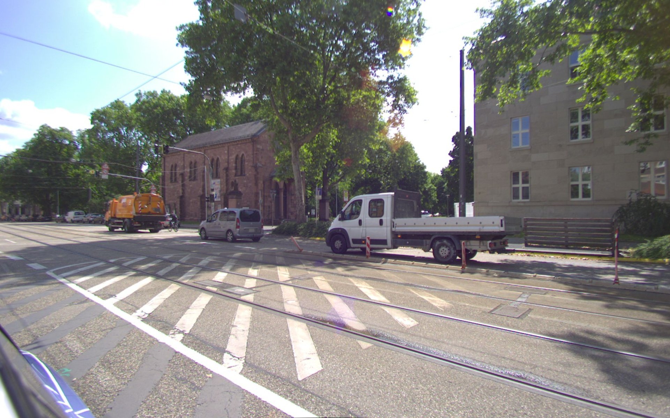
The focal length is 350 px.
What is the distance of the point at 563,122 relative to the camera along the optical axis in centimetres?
2130

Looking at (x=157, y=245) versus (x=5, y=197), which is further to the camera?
(x=5, y=197)

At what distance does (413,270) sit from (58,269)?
10.3m

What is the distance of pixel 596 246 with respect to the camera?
1322cm

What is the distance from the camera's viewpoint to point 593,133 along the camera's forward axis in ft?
66.8

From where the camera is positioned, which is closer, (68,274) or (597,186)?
(68,274)

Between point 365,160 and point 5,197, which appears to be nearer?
point 365,160

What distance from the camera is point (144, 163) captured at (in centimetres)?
6163

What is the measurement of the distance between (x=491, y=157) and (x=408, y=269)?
58.5 feet

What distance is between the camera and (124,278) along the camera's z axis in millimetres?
8747

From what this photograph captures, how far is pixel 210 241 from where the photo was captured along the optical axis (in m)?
19.2

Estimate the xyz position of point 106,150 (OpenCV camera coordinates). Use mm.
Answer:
(-38997, -9725, 60696)

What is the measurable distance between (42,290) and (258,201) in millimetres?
31244

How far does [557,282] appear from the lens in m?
7.45

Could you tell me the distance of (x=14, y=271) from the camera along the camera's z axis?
10.2m

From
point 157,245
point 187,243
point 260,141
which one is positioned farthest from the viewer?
point 260,141

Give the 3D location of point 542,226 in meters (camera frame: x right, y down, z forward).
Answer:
(8.85, 0.77, 14.46)

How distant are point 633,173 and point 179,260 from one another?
76.4 ft

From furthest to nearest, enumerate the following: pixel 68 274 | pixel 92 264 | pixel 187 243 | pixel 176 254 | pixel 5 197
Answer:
pixel 5 197, pixel 187 243, pixel 176 254, pixel 92 264, pixel 68 274

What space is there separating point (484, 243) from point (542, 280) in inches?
90.9

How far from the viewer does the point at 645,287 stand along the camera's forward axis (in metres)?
7.03

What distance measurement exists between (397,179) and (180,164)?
31.8m

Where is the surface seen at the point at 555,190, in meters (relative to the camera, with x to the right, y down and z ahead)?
(13.99, -1.09, 21.61)
